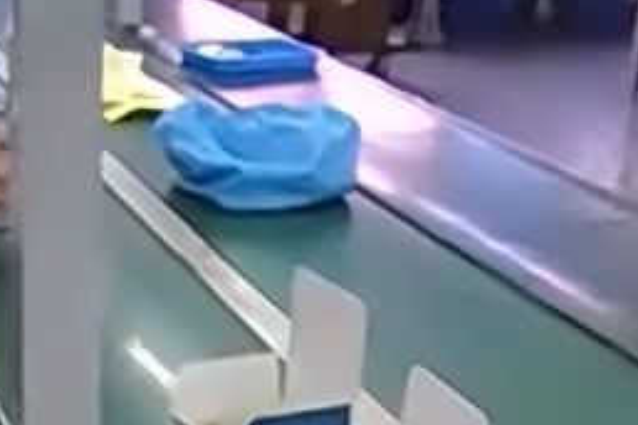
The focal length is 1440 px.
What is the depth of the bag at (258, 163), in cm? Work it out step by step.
Opposite edges: (155, 137), (361, 144)
Physical size ~ 25.4 cm
Size in pixels = sqrt((361 - 155)**2 + (144 - 137)**2) = 206 px
Depth = focal length * physical size / size in pixels = 1440 * 25.4 / 206 = 177.6 cm
